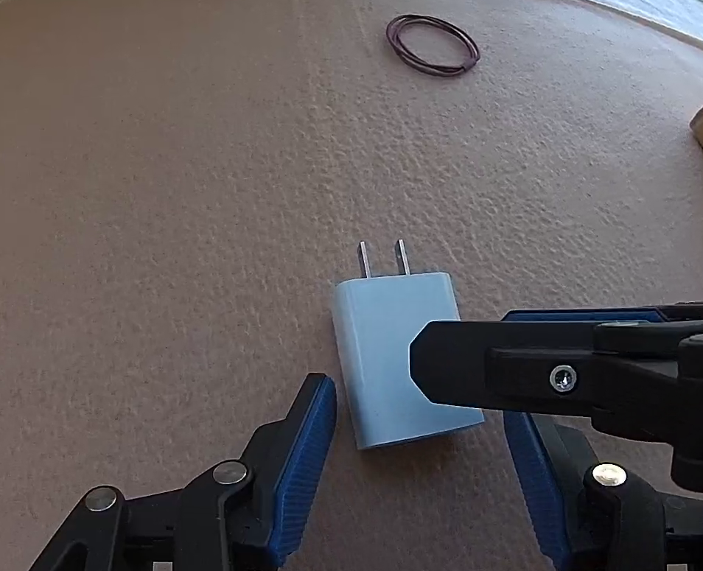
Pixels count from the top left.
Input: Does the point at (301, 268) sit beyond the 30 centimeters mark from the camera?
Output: nope
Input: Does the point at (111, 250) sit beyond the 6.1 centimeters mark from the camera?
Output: yep
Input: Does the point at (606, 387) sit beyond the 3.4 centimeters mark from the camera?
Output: yep
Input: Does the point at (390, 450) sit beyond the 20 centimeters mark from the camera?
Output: nope
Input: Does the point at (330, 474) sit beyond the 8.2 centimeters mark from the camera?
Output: yep
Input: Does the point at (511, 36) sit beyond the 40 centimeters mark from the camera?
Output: nope
